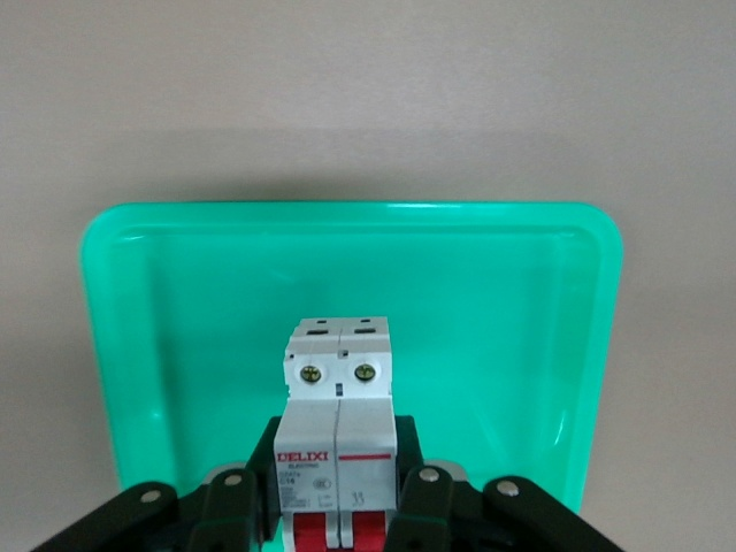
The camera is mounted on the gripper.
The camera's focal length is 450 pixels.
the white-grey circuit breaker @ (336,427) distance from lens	134 mm.
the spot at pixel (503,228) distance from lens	292 mm.
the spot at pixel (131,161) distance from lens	273 mm.
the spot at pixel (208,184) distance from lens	280 mm.
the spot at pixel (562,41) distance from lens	266 mm.
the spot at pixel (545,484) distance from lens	344 mm.
